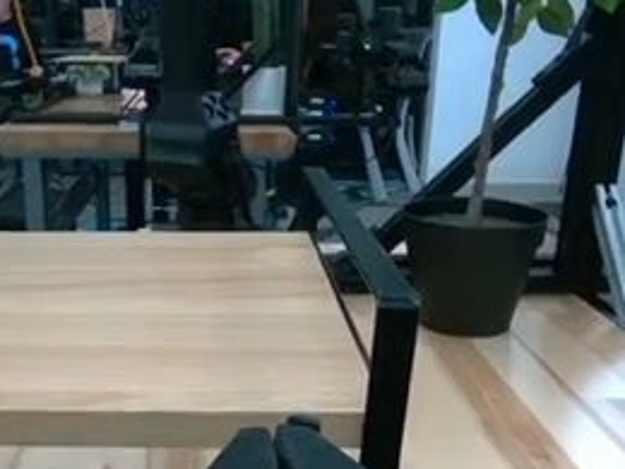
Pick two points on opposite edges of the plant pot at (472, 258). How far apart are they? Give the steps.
Physical size ≈ 9.4 cm
Edges: (475, 224), (475, 335)
Apparent size = 335 - 224 = 111 px
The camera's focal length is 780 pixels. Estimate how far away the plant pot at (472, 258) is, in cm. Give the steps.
Depth = focal length · physical size / apparent size = 780 · 9.4 / 111 = 66.1 cm
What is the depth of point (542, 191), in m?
0.748
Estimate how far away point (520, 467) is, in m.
0.450
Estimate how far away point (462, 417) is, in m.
0.513
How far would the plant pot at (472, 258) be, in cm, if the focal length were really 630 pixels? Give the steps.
Depth = focal length · physical size / apparent size = 630 · 9.4 / 111 = 53.4 cm
